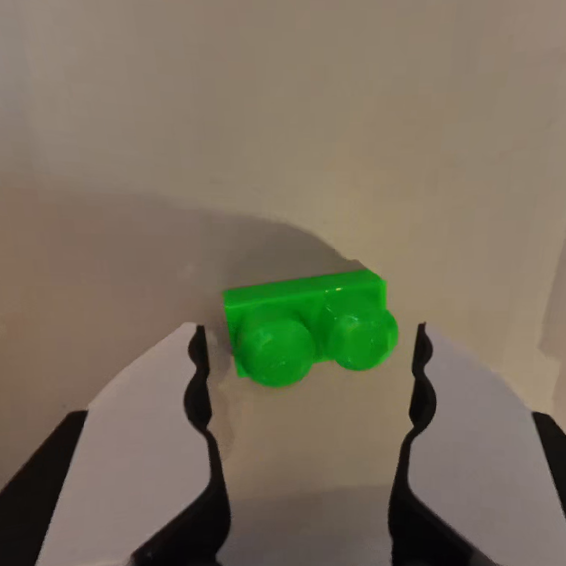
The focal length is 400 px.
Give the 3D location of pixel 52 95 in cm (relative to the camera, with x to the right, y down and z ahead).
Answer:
(-6.9, -5.4, 14.2)

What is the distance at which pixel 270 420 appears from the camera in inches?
7.46

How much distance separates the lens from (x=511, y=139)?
17.0 cm

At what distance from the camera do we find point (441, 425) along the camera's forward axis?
0.078m

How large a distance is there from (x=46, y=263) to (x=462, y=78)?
16.6 centimetres

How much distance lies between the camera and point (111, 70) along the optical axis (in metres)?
0.143

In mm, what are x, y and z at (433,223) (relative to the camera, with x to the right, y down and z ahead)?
(65, -23, 175)

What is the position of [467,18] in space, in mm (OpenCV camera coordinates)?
(65, -89, 155)

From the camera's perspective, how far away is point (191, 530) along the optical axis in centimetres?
6.2

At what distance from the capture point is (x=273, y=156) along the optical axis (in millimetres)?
158

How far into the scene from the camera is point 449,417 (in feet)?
0.265

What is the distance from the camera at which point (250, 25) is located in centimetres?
14.6

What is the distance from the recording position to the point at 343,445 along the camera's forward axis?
0.660ft
